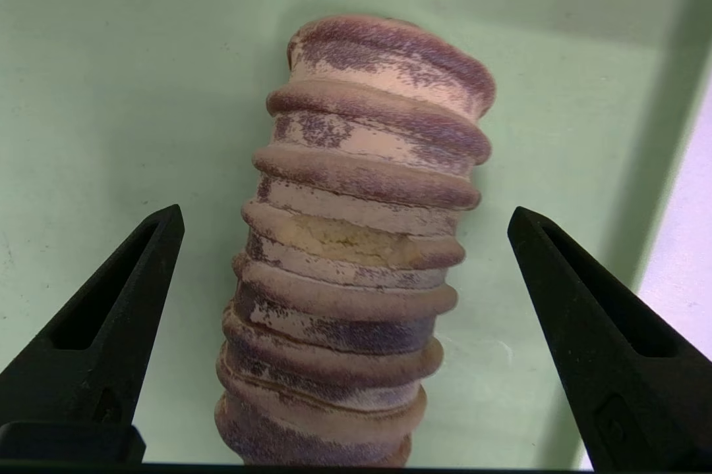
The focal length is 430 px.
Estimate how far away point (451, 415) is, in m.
0.17
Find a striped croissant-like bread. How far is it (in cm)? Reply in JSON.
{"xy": [372, 153], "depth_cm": 10.4}
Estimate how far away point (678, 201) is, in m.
0.14
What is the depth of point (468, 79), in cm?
10.7
